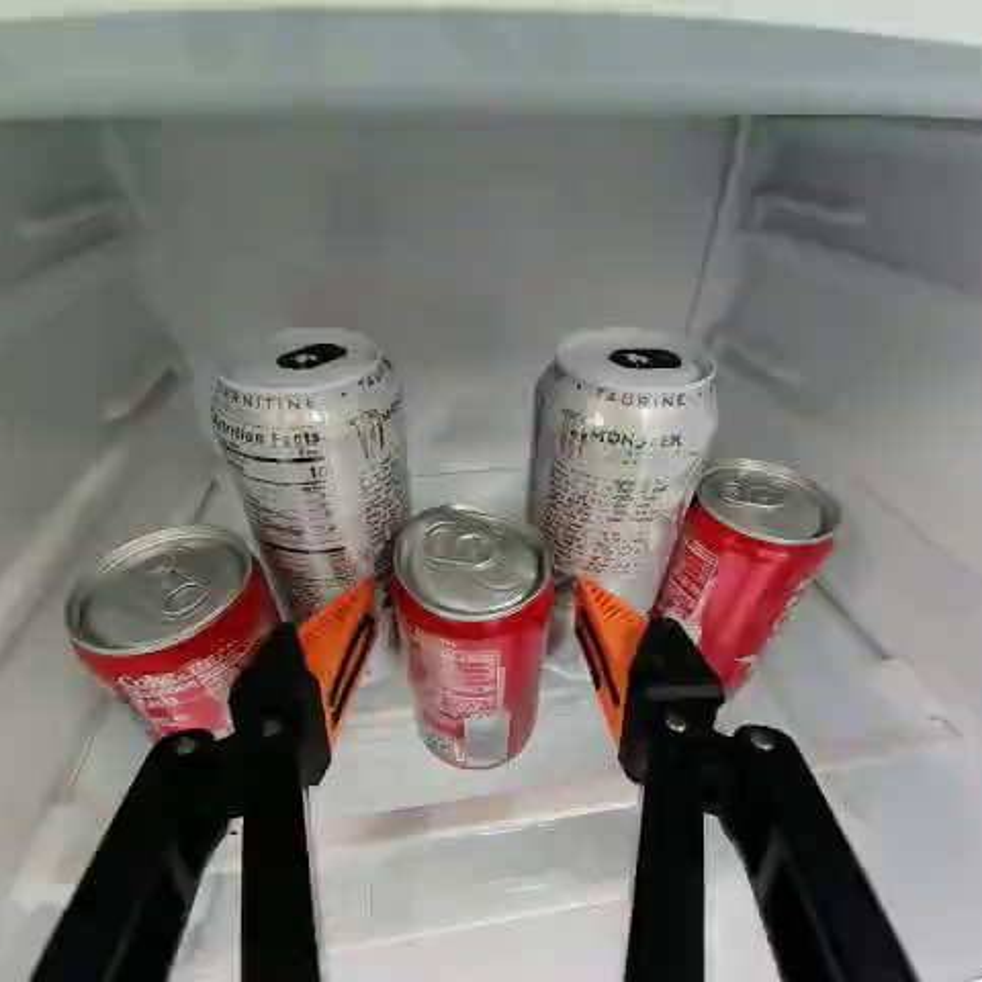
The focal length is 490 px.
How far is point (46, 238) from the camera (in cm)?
21.3
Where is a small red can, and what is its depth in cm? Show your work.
Pixel: (475, 663)
Edges: (400, 632), (545, 643)
Span in pixels = sqrt((545 - 400)^2 + (643 - 632)^2) = 145 px
Actual span: about 5.0 cm
Distance from the camera = focal length * actual span / span in pixels = 490 * 5.0 / 145 = 16.9 cm
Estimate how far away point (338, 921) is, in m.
0.29
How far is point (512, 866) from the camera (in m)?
0.32
